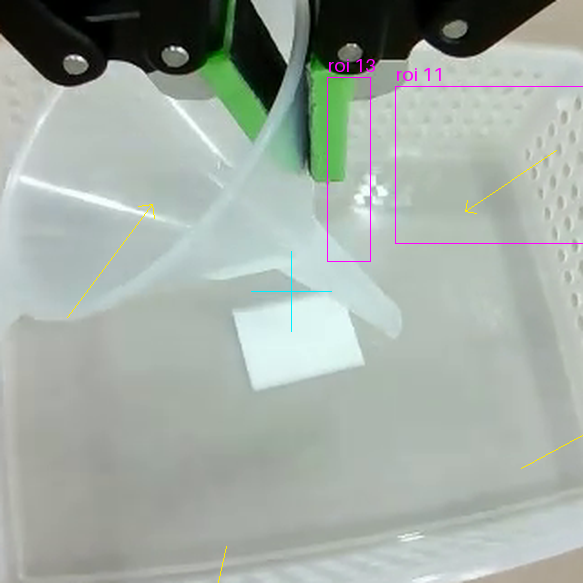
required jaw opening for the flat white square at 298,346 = 35 millimeters
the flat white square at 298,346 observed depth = 282 millimeters
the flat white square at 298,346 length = 50 millimeters
